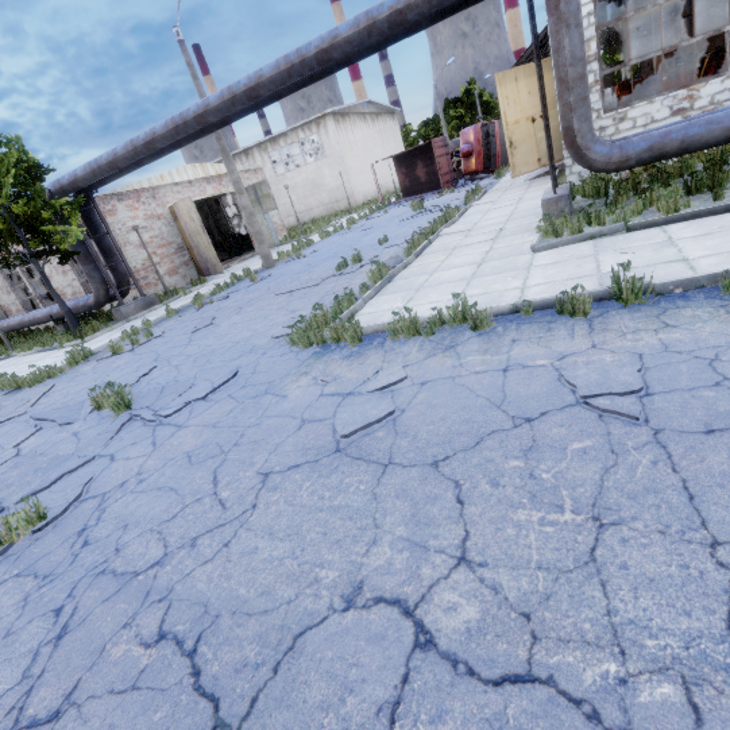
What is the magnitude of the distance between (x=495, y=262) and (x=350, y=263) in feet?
19.8

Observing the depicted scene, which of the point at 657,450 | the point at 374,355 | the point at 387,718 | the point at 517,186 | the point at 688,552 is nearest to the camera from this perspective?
the point at 387,718

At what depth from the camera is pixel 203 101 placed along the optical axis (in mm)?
11565

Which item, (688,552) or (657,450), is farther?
(657,450)

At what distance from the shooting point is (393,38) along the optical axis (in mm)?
10078

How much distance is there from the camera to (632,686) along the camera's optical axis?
1.73 metres

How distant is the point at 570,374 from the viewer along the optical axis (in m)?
3.84

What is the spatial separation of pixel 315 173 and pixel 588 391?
128ft

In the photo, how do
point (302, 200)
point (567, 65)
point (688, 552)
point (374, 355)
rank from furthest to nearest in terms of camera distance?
point (302, 200), point (567, 65), point (374, 355), point (688, 552)

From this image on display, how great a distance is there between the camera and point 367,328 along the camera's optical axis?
21.7ft

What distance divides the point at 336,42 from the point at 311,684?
37.8 ft

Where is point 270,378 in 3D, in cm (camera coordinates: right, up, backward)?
(-136, -19, -627)

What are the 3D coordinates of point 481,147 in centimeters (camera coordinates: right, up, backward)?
(745, 1396, -2739)

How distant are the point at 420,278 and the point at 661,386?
599 centimetres

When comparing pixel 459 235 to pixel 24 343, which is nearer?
pixel 459 235

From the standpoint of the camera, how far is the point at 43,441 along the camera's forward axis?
6842 mm

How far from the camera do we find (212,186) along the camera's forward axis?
2515 cm

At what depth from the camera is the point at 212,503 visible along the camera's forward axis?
3.84 m

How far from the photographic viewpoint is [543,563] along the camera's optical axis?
7.65 feet

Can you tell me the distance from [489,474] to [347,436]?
1396mm

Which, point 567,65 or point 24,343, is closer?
point 567,65

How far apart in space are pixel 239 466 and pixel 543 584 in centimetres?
298

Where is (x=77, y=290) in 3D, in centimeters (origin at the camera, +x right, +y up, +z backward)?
(-1510, 393, -2293)
